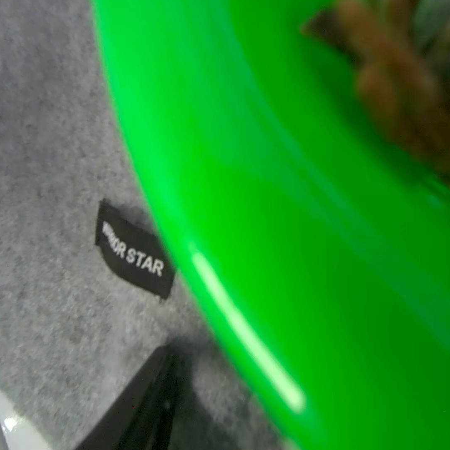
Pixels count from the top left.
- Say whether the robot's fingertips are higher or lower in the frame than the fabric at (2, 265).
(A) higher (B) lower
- B
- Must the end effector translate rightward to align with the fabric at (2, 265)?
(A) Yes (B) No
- B
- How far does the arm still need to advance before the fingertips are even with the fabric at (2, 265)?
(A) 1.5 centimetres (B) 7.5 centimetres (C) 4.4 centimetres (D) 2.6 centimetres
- C
